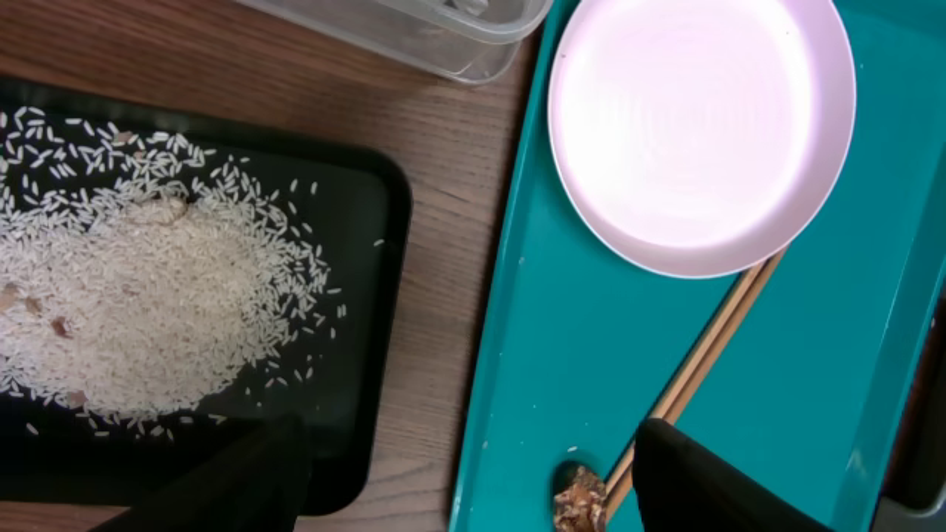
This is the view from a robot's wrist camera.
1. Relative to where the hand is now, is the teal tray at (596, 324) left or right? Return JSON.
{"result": "right"}
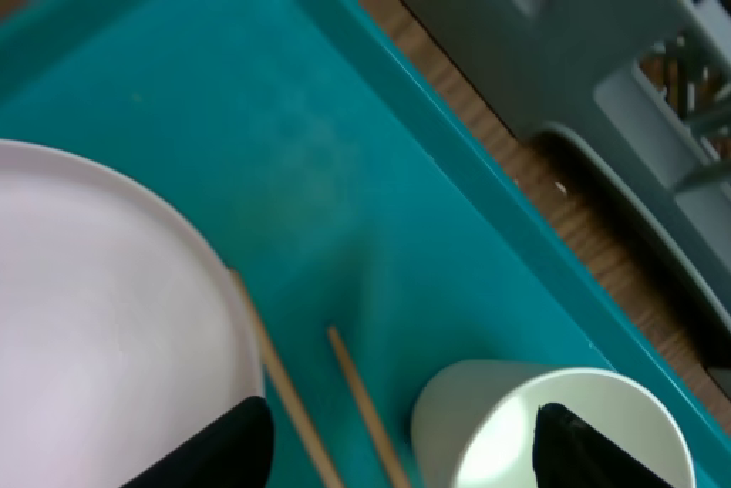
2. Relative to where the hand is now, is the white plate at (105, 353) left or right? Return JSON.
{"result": "left"}
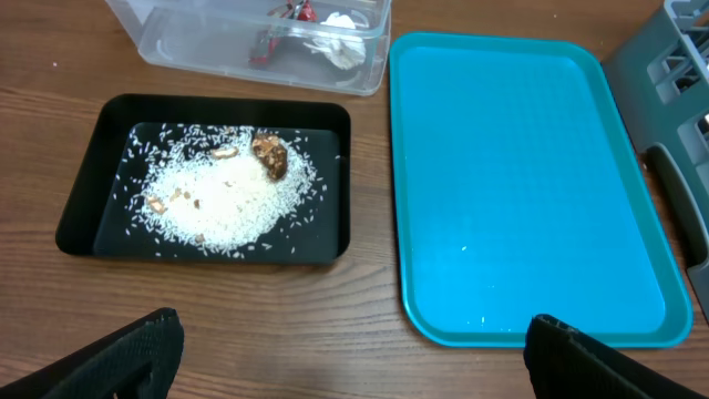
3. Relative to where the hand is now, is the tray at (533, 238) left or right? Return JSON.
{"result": "right"}
